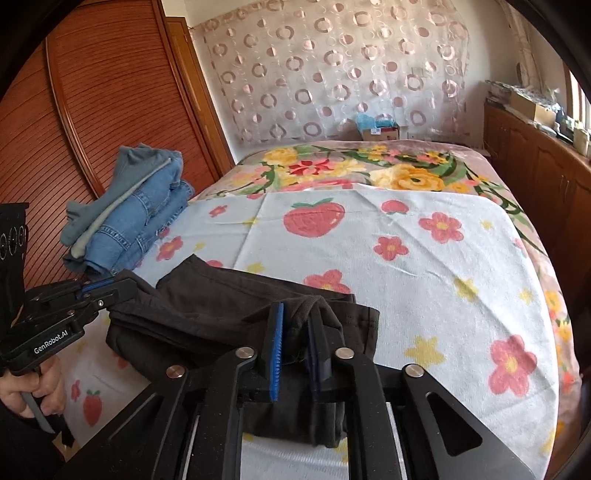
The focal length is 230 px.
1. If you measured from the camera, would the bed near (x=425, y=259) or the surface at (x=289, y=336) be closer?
surface at (x=289, y=336)
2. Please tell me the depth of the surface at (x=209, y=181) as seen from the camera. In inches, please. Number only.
50
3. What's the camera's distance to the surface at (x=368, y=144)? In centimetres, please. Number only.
118
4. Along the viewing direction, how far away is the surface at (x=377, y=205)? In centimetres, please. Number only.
29
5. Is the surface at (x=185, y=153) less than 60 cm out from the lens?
no
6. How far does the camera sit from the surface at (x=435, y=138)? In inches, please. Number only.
60
